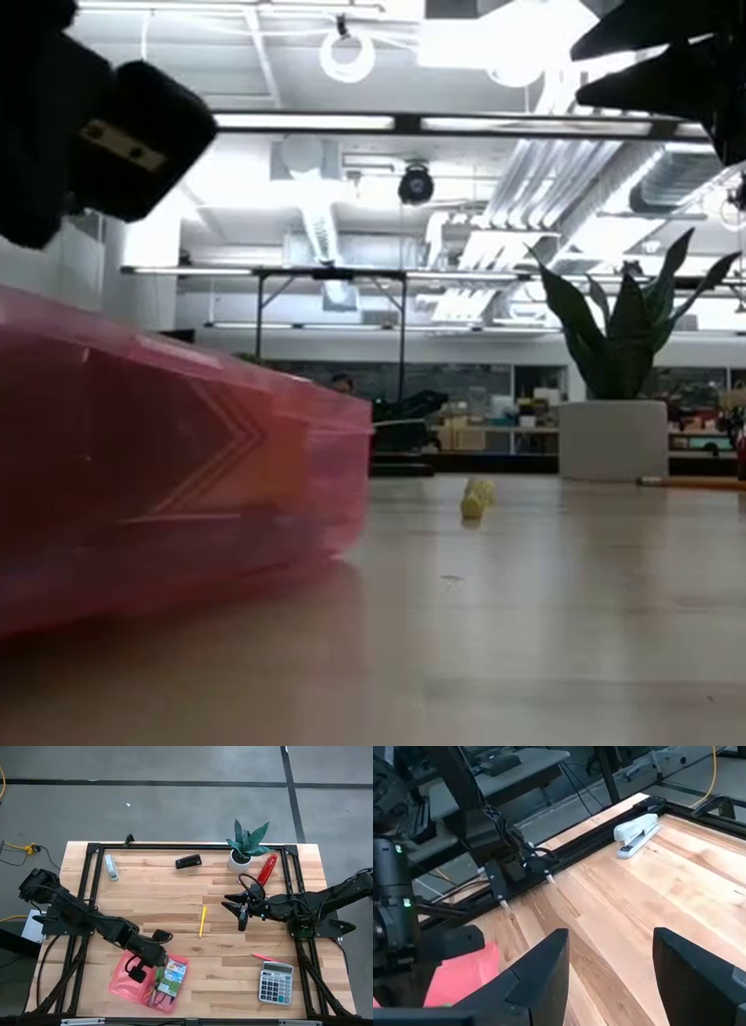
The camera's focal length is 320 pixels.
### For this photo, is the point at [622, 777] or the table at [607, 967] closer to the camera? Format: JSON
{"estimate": "table at [607, 967]"}

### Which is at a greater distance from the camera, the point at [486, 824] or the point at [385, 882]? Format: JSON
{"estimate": "point at [486, 824]"}

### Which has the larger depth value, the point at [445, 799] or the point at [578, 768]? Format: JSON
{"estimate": "point at [578, 768]"}

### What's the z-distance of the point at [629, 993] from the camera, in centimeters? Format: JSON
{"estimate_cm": 37.9}

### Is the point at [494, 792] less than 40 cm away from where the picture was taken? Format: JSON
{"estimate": false}

